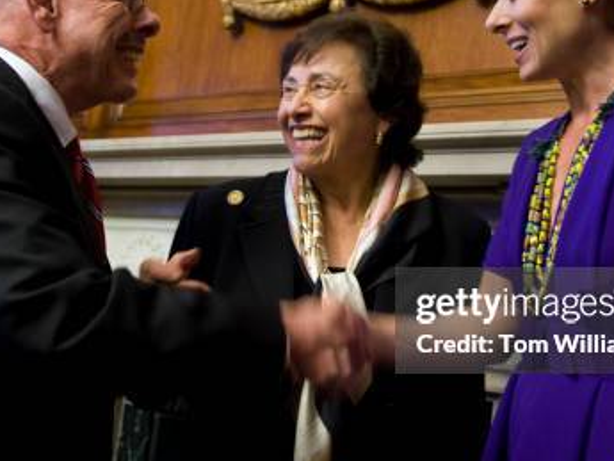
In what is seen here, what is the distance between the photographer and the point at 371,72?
1735 millimetres

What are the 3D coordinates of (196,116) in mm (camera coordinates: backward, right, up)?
(-2790, -360, 372)

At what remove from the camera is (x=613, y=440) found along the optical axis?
1.03 meters

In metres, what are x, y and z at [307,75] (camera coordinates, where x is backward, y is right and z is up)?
(-1.75, 0.00, 0.32)

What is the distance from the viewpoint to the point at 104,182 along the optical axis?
2.77 m

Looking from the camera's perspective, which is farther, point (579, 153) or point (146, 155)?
point (146, 155)

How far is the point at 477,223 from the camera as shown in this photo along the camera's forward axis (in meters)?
1.67

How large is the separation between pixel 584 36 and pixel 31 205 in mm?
800

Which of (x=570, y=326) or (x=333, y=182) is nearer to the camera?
(x=570, y=326)

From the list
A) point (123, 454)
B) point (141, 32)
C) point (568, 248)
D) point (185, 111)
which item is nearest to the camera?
point (568, 248)

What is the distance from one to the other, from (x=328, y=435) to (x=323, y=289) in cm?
25

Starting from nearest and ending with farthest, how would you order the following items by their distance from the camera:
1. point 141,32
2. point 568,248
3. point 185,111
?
point 568,248 < point 141,32 < point 185,111

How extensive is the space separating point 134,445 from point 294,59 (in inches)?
45.2

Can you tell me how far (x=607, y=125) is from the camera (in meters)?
1.14

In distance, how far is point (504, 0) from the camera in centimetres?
129

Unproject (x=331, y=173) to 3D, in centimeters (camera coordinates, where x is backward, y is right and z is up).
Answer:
(-171, 5, 11)

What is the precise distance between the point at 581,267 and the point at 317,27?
91 centimetres

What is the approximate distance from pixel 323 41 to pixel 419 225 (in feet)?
1.48

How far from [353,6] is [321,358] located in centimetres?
158

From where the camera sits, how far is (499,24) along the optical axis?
1301 millimetres

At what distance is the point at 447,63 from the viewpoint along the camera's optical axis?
2.32m

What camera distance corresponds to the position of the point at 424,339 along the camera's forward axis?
4.65ft

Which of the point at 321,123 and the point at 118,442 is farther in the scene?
the point at 118,442
